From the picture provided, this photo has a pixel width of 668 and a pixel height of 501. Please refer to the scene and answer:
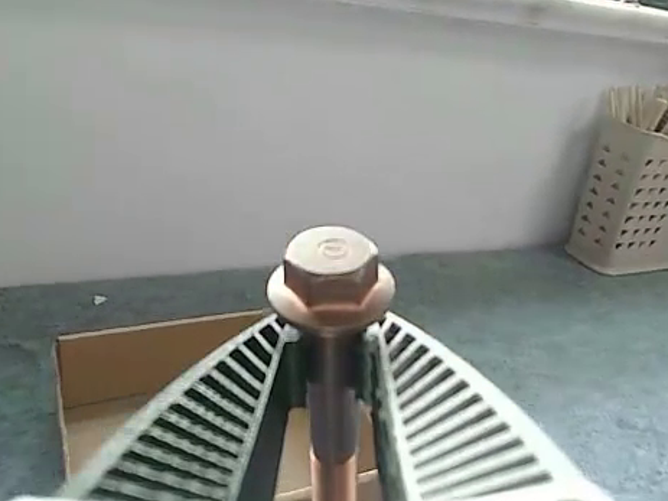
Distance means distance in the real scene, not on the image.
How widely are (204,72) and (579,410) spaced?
371 millimetres

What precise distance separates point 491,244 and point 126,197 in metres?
0.377

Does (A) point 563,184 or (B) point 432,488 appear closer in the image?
(B) point 432,488

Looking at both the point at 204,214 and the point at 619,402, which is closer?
the point at 619,402

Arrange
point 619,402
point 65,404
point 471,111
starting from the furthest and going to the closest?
point 471,111 → point 619,402 → point 65,404

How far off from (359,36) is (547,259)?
33.4 cm

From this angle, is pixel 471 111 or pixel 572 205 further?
pixel 572 205

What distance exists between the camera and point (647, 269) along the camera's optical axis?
0.697m

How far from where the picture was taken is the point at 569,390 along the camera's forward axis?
0.493 meters

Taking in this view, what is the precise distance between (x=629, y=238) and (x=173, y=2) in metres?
0.492

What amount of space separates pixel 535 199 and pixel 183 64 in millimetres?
393

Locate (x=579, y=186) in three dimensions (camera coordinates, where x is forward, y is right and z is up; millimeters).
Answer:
(698, 267, 69)

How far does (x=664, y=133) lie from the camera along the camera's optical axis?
641mm

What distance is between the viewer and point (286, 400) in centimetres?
11.8

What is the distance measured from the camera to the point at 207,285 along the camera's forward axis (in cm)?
55.4

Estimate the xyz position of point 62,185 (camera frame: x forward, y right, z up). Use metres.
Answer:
(0.489, -0.201, 0.048)

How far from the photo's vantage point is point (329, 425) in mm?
130

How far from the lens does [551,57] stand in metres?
0.598

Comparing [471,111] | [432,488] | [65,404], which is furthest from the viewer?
[471,111]

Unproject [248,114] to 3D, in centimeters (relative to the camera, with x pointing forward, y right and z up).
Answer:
(51.5, -6.8, 10.8)

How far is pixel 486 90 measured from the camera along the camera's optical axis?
0.590 metres

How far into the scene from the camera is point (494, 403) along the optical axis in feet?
0.318

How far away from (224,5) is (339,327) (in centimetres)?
40.7
